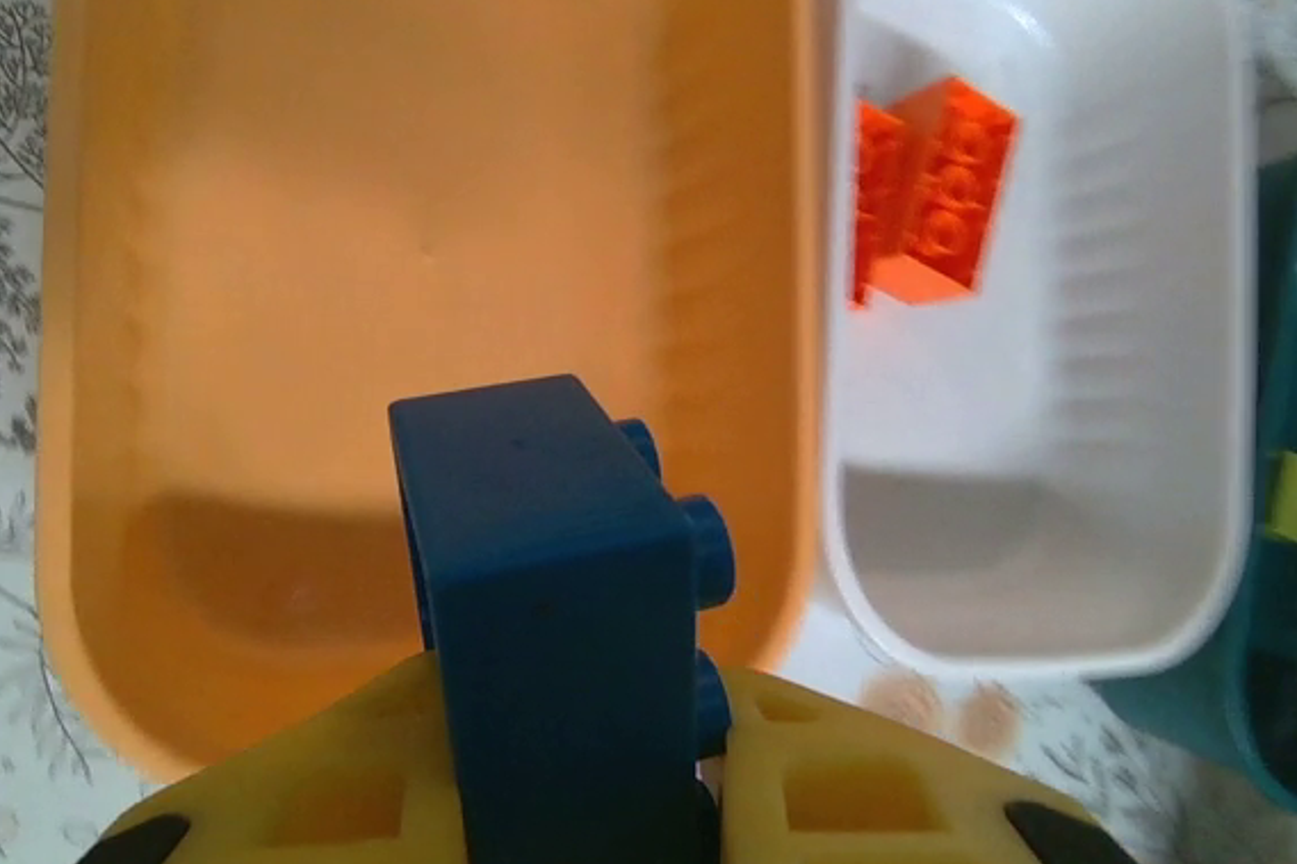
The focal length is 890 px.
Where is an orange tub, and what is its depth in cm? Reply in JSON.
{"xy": [422, 115], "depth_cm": 24.6}
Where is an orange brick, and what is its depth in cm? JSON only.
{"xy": [928, 256], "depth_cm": 28.1}
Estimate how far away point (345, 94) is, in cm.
23.8
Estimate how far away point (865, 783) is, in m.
0.071
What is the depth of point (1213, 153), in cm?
29.0
